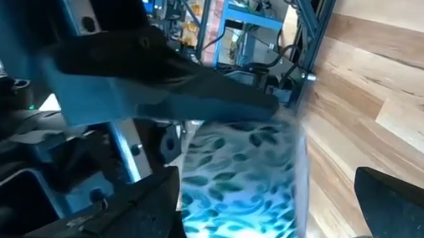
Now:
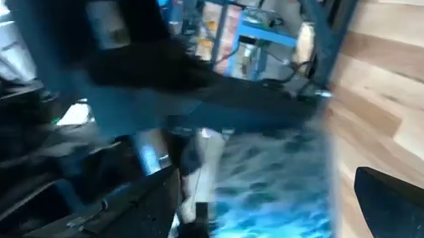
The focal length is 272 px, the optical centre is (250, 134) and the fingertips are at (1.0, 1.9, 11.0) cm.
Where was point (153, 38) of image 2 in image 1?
[128, 25]
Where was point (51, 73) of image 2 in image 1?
[15, 60]
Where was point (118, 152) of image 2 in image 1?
[93, 140]
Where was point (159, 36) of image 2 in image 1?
[135, 24]
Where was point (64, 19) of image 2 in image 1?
[27, 5]
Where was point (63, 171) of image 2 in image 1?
[34, 159]
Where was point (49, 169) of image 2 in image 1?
[20, 157]
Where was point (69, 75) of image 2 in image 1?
[34, 63]
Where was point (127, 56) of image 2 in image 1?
[99, 44]
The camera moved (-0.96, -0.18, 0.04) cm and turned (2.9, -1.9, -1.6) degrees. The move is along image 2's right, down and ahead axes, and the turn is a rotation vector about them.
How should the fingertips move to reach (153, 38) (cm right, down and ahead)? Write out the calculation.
In image 1: (128, 25)
Lens distortion: small
Corrected for the turn = (128, 25) rotated by (-2.9, 1.9, 1.6) degrees = (144, 39)
Parallax in x = 144 - 153 = -9 px, too small to triangulate
Depth ≈ 13.4 cm
Right of the camera = (x - centre x) × depth / focal length = (153 - 250) × 13.4 / 272 = -4.8 cm
Down from the camera = (y - centre y) × depth / focal length = (38 - 134) × 13.4 / 272 = -4.7 cm
From the fingertips = (right, down, depth) - fingertips = (-4.8, -4.7, 13.4) - (1.0, 1.9, 11.0) = (-5.8, -6.6, 2.4) cm
Would closing now pinch that exact spot? no
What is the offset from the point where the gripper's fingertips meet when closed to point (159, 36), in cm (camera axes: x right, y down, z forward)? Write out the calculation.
In image 1: (135, 24)
Lens distortion: small
Corrected for the turn = (135, 24) rotated by (-2.9, 1.9, 1.6) degrees = (150, 38)
Parallax in x = 150 - 159 = -9 px, too small to triangulate
Depth ≈ 13.5 cm
Right of the camera = (x - centre x) × depth / focal length = (159 - 250) × 13.5 / 272 = -4.5 cm
Down from the camera = (y - centre y) × depth / focal length = (36 - 134) × 13.5 / 272 = -4.9 cm
From the fingertips = (right, down, depth) - fingertips = (-4.5, -4.9, 13.5) - (1.0, 1.9, 11.0) = (-5.5, -6.8, 2.5) cm
Would closing now pinch that exact spot? no
